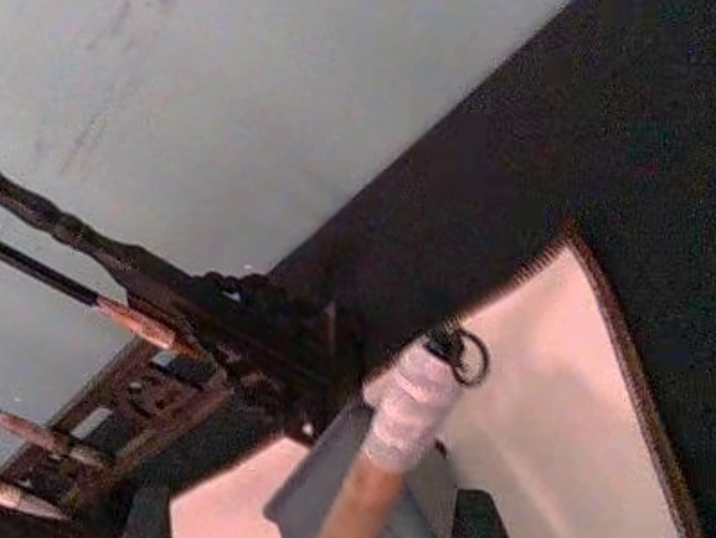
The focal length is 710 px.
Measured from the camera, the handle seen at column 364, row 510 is 20.6 cm away.
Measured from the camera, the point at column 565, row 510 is 23.8 cm away.
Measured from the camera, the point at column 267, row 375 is 31.7 cm away.
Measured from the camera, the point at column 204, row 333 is 30.2 cm away.
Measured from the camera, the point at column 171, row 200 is 48.0 cm away.
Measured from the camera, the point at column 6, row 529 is 43.4 cm away.
